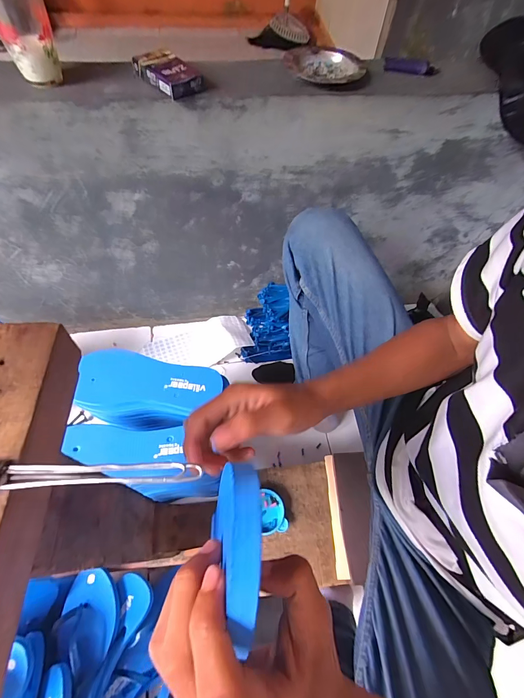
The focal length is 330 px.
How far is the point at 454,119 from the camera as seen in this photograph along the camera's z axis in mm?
518

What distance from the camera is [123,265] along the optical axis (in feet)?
2.263

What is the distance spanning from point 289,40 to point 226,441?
213.9 cm

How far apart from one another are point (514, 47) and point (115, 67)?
0.585m

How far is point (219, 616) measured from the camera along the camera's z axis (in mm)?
140

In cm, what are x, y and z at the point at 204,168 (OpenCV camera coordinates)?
(-9.5, -29.7, 54.0)

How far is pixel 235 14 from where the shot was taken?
1.783 metres

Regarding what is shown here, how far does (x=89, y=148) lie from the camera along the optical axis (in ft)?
1.599

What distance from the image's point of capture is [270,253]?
0.710 metres

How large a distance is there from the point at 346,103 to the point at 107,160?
37.0 centimetres

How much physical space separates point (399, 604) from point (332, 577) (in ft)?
0.666

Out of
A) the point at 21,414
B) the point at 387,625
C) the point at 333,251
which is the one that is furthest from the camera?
the point at 333,251

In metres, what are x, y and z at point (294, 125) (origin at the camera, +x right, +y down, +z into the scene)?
(0.050, -0.342, 0.505)

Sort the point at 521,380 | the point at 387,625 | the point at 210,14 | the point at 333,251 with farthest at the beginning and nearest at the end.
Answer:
the point at 210,14 > the point at 333,251 > the point at 387,625 > the point at 521,380

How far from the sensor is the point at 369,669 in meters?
0.315

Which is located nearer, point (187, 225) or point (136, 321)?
point (187, 225)

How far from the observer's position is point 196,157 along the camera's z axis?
52.5 centimetres

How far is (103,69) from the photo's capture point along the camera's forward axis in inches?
19.30

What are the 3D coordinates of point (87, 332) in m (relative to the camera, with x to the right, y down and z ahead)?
(-0.444, -0.041, 0.838)

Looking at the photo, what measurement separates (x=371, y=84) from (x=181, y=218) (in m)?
0.364

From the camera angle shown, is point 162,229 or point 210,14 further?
point 210,14

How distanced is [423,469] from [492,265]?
8.22 inches

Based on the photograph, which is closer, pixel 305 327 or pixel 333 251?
pixel 333 251
